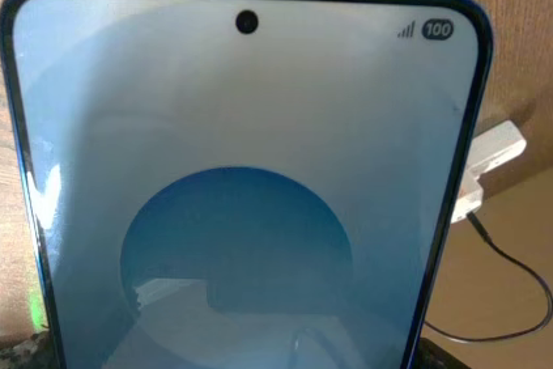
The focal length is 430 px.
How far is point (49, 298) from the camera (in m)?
0.085
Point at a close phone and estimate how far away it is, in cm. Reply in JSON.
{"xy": [246, 111], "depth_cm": 7.0}
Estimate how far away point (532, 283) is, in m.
0.712
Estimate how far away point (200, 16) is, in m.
0.064
